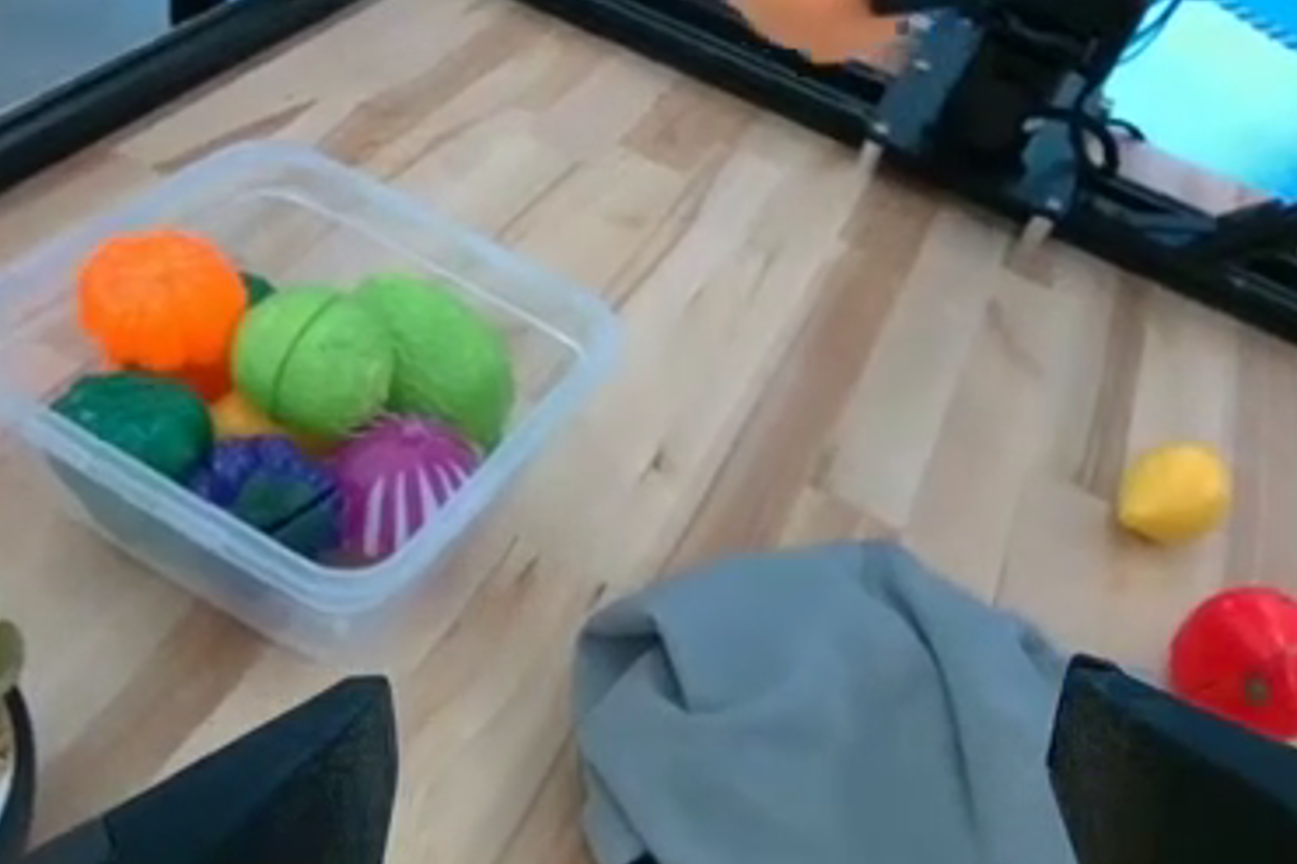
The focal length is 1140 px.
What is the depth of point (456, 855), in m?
0.33
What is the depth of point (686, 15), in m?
0.72
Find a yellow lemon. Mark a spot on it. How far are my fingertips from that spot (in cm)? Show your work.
Where the fingertips would meet: pixel (717, 720), depth ≈ 11.0 cm
Yellow lemon: pixel (1172, 505), depth ≈ 48.1 cm
Forward = object depth - fingertip depth = 48.1 - 11.0 = 37.1 cm
Right of the fingertips ≈ 22.9 cm
Down from the fingertips ≈ -2.6 cm
Distance = sqrt(forward^2 + right^2 + down^2) = sqrt(37.1^2 + 22.9^2 + (-2.6)^2) = 43.7 cm
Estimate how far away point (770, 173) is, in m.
0.64
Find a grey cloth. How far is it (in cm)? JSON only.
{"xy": [816, 701], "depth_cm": 33.8}
